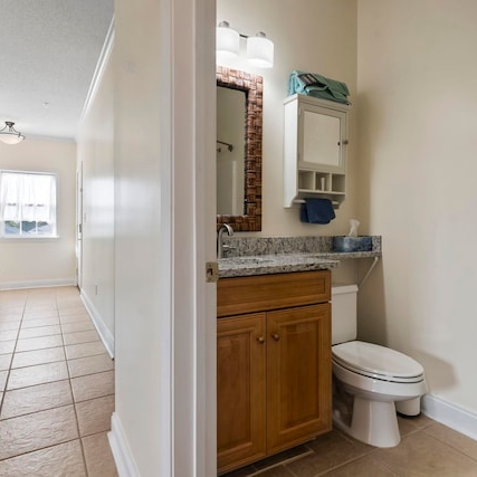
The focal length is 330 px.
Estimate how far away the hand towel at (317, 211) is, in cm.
218.0
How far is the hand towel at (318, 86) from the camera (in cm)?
208.2
